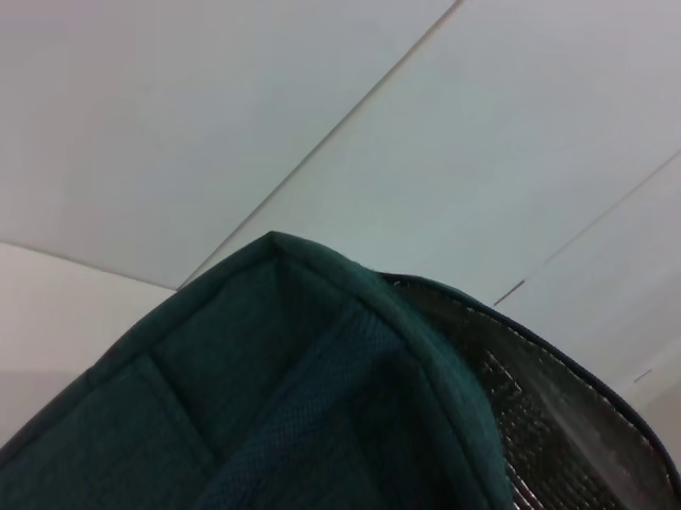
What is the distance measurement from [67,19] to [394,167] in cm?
23.5

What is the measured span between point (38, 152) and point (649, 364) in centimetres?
119.4

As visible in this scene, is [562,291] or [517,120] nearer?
[517,120]

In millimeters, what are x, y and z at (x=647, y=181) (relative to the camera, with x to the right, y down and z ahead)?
(309, -76, 644)

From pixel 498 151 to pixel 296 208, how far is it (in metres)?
0.17

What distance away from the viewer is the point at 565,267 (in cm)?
71.6

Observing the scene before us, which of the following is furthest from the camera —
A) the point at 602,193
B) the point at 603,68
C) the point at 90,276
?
the point at 602,193

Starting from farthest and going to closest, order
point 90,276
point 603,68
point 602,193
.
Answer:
point 602,193
point 603,68
point 90,276

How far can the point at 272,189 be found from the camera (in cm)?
41.8

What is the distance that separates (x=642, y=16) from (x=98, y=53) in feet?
1.18

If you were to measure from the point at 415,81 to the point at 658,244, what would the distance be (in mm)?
523

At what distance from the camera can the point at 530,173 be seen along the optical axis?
538 millimetres

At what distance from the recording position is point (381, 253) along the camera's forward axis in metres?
0.53

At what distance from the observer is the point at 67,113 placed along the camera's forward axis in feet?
1.04

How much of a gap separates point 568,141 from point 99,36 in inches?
14.76

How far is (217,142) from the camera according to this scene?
369 mm

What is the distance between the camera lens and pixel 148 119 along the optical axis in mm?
339

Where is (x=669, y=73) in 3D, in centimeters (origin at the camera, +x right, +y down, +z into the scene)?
(26.5, -14.6, 51.6)

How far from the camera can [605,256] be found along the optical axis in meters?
0.74

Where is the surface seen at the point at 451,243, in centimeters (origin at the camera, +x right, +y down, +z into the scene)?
(10.4, -1.3, 57.0)

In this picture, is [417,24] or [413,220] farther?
[413,220]

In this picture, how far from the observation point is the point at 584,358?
1017mm

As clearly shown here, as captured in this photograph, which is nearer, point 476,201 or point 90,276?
point 90,276
